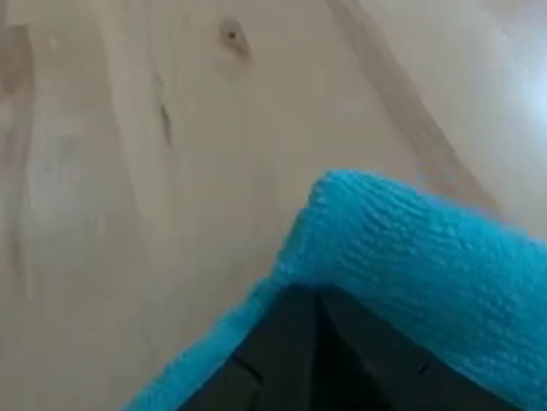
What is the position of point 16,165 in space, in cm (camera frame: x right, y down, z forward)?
(-6.7, -1.0, 14.7)

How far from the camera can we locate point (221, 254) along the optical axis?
0.446 feet

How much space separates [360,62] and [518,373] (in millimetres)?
109

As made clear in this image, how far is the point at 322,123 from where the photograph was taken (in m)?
0.164

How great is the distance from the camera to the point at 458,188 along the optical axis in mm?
154

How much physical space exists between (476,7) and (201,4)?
9.7 cm

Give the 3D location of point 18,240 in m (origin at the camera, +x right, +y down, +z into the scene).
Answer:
(-0.060, 0.008, 0.134)

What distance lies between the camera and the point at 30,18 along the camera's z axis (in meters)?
0.182

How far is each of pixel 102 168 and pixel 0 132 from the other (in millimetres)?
31

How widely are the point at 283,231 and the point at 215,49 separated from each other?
0.230 ft

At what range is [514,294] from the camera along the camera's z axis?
110 millimetres

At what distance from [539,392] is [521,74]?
0.114 m

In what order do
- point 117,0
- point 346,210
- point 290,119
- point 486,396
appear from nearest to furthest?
1. point 486,396
2. point 346,210
3. point 290,119
4. point 117,0

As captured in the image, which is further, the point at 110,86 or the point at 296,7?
the point at 296,7

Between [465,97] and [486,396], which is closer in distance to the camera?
[486,396]

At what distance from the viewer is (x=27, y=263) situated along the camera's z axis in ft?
0.430

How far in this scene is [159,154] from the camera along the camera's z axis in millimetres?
153

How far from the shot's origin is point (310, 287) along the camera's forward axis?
0.109 m

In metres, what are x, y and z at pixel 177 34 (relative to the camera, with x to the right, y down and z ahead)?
(-0.031, -0.055, 0.182)

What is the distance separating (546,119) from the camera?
0.172m

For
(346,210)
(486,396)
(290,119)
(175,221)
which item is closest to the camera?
(486,396)

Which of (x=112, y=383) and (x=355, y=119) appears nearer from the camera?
(x=112, y=383)

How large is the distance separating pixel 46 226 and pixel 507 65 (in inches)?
5.83
